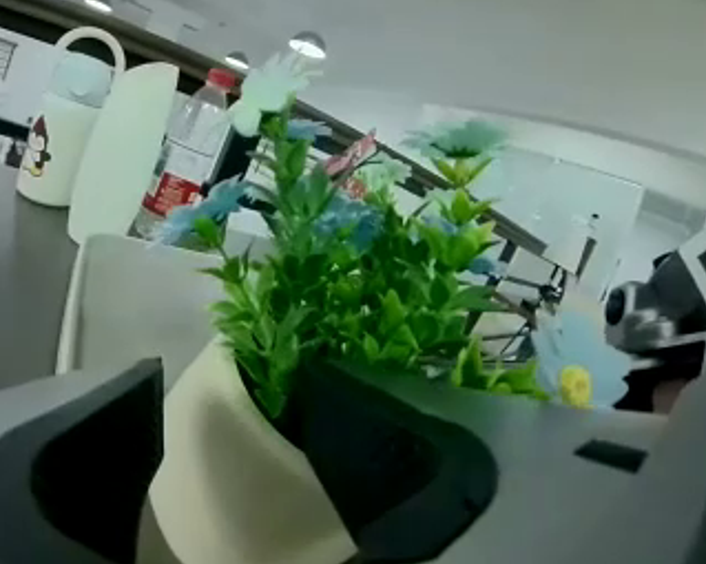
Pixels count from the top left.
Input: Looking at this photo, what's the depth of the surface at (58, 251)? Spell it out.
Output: Twenty-three centimetres.
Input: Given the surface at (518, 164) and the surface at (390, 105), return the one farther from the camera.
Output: The surface at (518, 164).
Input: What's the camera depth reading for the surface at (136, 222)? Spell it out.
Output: Thirty-four centimetres.
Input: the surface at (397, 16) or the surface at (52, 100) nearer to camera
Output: The surface at (52, 100).
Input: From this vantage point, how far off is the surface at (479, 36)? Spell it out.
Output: Three hundred seven centimetres.
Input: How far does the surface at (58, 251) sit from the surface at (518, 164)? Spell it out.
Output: Five hundred forty-three centimetres.
